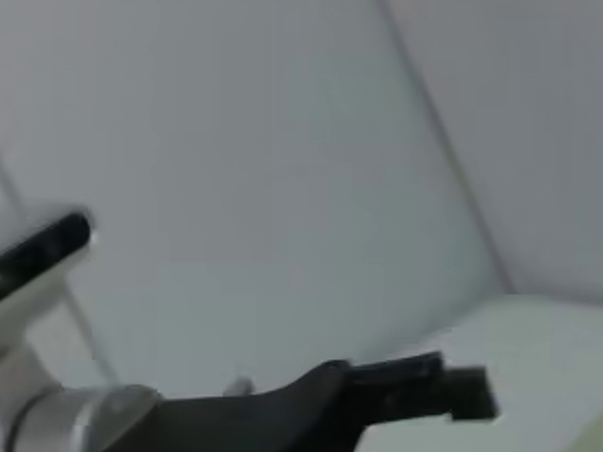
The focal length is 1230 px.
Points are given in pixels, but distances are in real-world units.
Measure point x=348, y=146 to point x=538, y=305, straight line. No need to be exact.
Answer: 20 centimeters
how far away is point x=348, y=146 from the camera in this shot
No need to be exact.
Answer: 100 centimeters
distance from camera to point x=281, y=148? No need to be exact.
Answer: 98 centimeters
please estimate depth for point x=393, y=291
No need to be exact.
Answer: 102 centimeters
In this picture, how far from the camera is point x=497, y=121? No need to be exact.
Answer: 93 centimeters
